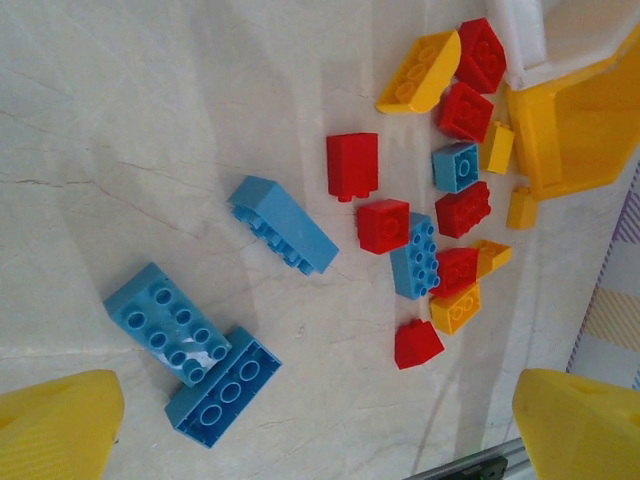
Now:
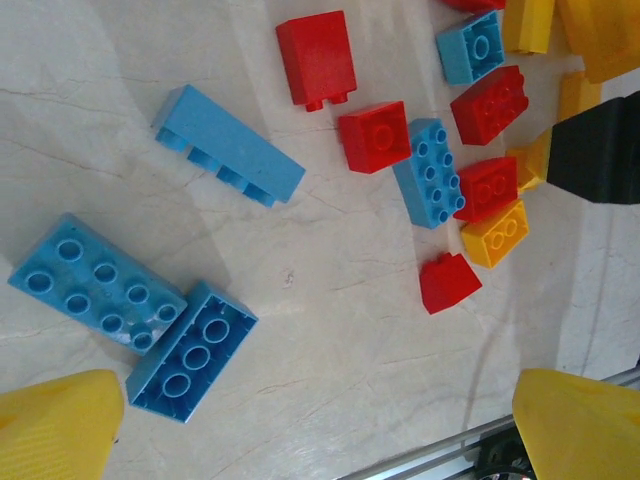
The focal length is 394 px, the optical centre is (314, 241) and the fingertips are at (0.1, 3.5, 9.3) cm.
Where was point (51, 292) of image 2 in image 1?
[141, 328]
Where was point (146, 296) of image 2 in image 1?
[207, 338]
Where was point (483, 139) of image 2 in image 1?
[457, 234]
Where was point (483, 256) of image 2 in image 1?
[446, 325]
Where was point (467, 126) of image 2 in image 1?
[445, 222]
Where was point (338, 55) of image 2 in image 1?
[369, 164]
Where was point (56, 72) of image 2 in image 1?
[171, 155]
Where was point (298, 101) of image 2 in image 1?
[333, 193]
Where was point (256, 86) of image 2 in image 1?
[305, 178]
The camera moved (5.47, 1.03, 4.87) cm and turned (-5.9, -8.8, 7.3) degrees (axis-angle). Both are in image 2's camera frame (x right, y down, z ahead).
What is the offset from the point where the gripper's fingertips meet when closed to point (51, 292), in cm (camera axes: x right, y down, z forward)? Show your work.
Match in image 1: (141, 328)
Lens distortion: small
With the camera's turn undone = (141, 328) rotated by (5.9, 8.8, -7.3) degrees = (220, 299)
Disparity in x = 220 - 51 = 169 px
Pixels from centre = 220 - 314 = -94 px
Depth = (focal length · move right - pixels from centre · move ahead) / disparity = (394 · 5.47 - (-94) · 4.87) / 169 = (2155.18 - (-457.78)) / 169 = 2612.96 / 169 = 15.5 cm
Right of the camera ≈ -10.5 cm
Down from the camera ≈ 2.0 cm
From the fingertips = (right, down, depth) - fingertips = (-10.5, 2.0, 15.5) - (0.1, 3.5, 9.3) = (-10.6, -1.5, 6.2) cm
Between the fingers? no
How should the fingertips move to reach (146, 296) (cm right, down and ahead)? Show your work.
Match in image 1: (207, 338)
Lens distortion: small
With the camera's turn undone = (207, 338) rotated by (5.9, 8.8, -7.3) degrees = (281, 302)
Disparity in x = 281 - 146 = 135 px
Pixels from centre = 281 - 314 = -33 px
Depth = (focal length · move right - pixels from centre · move ahead) / disparity = (394 · 5.47 - (-33) · 4.87) / 135 = (2155.18 - (-160.71)) / 135 = 2315.89 / 135 = 17.2 cm
Right of the camera = (x - centre x) · depth / focal length = (146 - 314) · 17.2 / 394 = -7.3 cm
Down from the camera = (y - centre y) · depth / focal length = (296 - 241) · 17.2 / 394 = 2.4 cm
From the fingertips = (right, down, depth) - fingertips = (-7.3, 2.4, 17.2) - (0.1, 3.5, 9.3) = (-7.4, -1.1, 7.9) cm
Between the fingers? no
